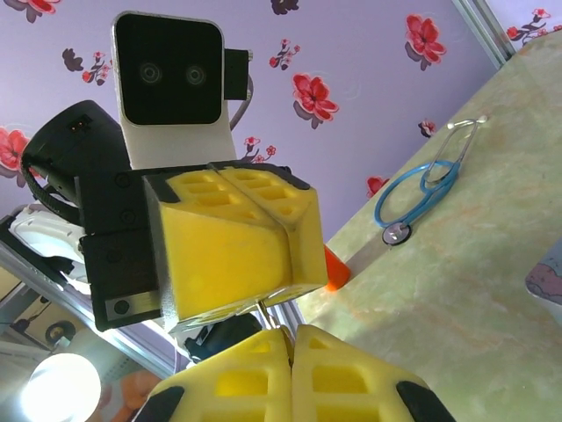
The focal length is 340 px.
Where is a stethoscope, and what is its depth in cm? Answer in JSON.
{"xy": [397, 232], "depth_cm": 52.8}
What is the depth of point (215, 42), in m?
0.142
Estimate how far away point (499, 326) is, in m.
0.316
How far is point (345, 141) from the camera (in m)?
0.752
